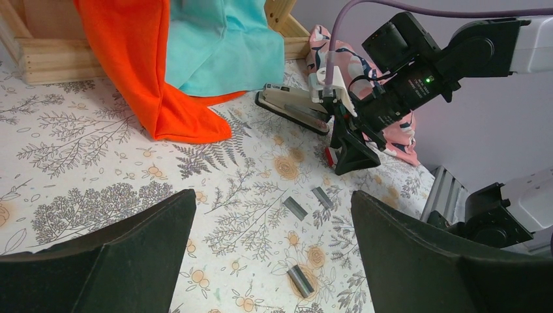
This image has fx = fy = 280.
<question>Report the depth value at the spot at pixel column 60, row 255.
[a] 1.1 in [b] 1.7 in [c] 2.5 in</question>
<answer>[c]</answer>
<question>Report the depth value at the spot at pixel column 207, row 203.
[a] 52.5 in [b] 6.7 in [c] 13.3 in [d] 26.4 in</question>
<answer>[c]</answer>
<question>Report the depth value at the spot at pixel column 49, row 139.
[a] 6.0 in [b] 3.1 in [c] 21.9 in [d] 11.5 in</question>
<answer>[d]</answer>
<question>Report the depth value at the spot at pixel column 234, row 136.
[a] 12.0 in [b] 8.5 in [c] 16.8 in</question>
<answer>[c]</answer>
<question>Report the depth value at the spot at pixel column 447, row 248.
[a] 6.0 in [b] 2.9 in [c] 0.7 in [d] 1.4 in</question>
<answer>[b]</answer>
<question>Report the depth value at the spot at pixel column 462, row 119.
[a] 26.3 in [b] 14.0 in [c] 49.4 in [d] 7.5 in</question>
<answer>[a]</answer>
